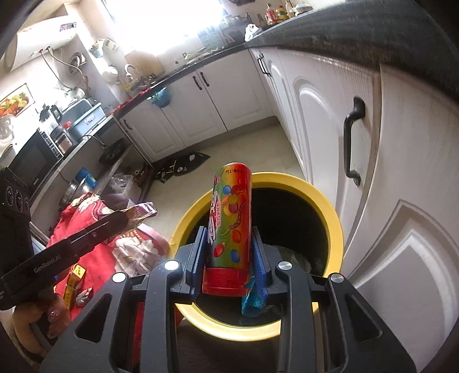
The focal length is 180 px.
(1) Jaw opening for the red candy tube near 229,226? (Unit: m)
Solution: 0.028
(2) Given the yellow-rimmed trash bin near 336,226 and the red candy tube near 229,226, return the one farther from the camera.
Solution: yellow-rimmed trash bin
